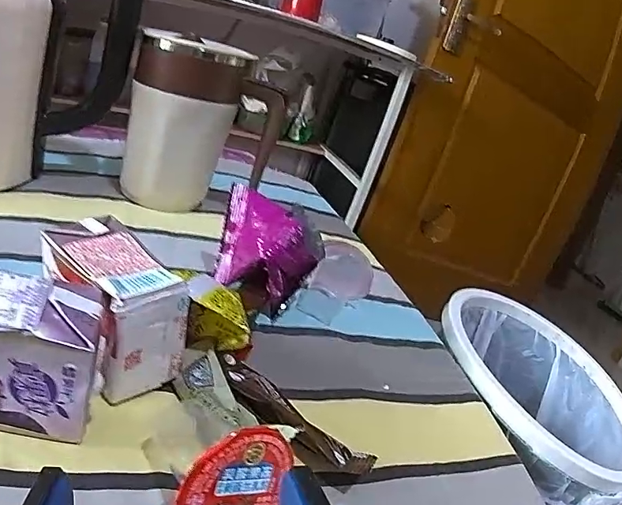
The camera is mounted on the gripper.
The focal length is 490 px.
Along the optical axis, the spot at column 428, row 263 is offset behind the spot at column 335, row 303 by 1.16 m.
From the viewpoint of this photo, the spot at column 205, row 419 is 0.19 m away.
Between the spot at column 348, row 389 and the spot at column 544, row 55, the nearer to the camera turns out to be the spot at column 348, row 389.
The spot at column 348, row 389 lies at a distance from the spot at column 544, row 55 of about 1.40 m.
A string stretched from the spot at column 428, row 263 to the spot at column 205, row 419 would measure 1.38 m.
